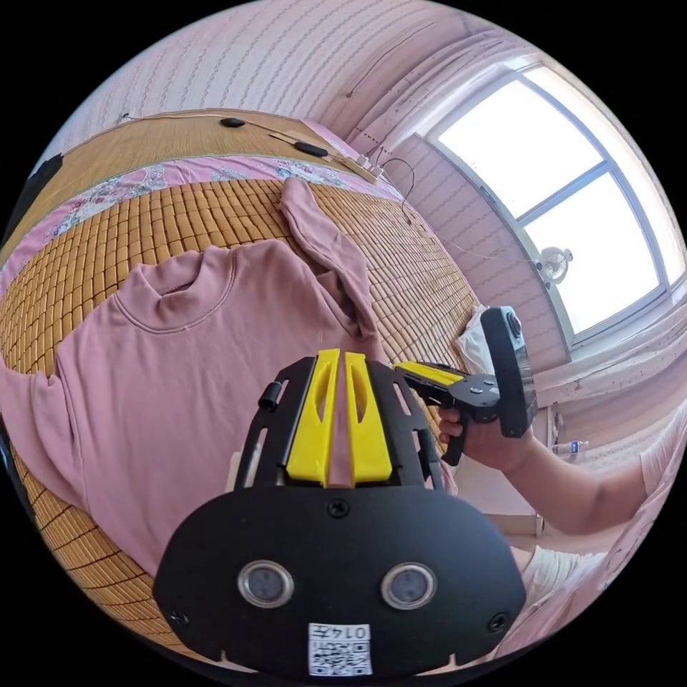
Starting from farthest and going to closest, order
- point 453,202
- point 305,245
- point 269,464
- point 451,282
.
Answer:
point 453,202 > point 451,282 > point 305,245 > point 269,464

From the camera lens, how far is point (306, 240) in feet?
1.457

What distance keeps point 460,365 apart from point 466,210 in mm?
1701

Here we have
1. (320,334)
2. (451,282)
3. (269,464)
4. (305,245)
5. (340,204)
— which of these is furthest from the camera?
(451,282)

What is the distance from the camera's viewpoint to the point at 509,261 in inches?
53.36

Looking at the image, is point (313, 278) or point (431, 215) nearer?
point (313, 278)

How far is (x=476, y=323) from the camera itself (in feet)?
2.500

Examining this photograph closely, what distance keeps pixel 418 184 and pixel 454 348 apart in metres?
1.913

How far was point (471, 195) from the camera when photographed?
1307mm

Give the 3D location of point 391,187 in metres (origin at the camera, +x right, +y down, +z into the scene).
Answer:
(0.299, -1.074, 1.048)

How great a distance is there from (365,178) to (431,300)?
819mm

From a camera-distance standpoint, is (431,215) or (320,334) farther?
(431,215)

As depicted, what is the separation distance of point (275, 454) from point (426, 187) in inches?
92.83

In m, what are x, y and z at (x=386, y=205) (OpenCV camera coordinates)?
(0.198, -0.721, 0.841)

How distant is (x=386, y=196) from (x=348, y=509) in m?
1.256

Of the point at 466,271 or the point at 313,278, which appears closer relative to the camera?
the point at 313,278

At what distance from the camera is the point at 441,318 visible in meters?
0.715

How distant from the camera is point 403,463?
2.49 inches

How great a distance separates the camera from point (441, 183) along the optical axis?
1.413 meters

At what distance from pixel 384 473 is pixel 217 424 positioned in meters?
0.234

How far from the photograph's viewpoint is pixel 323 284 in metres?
0.402

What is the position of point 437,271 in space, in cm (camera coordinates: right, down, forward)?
(44.3, -38.4, 87.7)

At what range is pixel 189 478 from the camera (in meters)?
0.165
